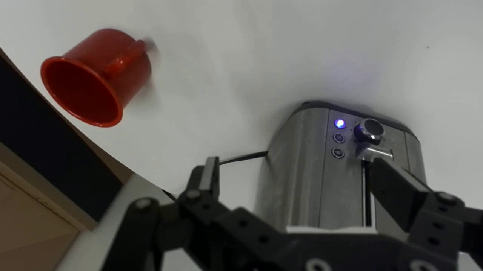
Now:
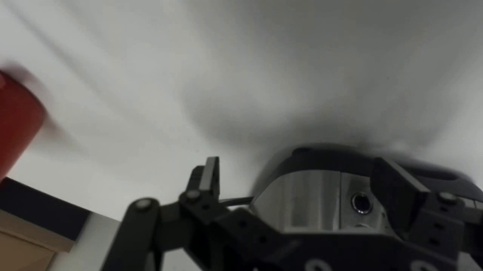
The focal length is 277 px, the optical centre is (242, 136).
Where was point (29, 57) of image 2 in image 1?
[160, 34]
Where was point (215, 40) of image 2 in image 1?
[269, 28]
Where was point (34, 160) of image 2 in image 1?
hidden
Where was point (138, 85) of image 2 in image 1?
[218, 54]
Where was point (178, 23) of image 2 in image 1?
[252, 18]
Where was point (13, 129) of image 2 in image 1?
[138, 76]
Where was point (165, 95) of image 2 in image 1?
[232, 61]
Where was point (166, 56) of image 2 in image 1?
[240, 36]
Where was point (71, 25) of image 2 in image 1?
[195, 16]
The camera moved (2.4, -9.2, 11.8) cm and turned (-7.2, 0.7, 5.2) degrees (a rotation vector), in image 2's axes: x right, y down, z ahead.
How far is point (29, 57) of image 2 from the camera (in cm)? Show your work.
In image 1: (160, 34)
Lens distortion: small
With the camera's turn undone = (160, 34) rotated by (7.2, -0.7, -5.2) degrees = (141, 1)
Parallax in x = 141 - 29 = 112 px
Pixels from centre = 141 - 242 = -101 px
Depth = (focal length * move right - pixels from centre * move ahead) / parallax = (277 * 2.4 - (-101) * 11.8) / 112 = (664.8 - (-1191.8)) / 112 = 1856.6 / 112 = 16.6 cm
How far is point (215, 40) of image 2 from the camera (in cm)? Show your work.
In image 1: (269, 28)
Lens distortion: small
With the camera's turn undone = (269, 28) rotated by (7.2, -0.7, -5.2) degrees = (255, -16)
Parallax in y = -16 - 40 = -56 px
Pixels from centre = -16 - 136 = -152 px
Depth = (focal length * move down - pixels from centre * move ahead) / parallax = (277 * (-9.2) - (-152) * 11.8) / (-56) = (-2548.4 - (-1793.6)) / (-56) = -754.8 / (-56) = 13.5 cm
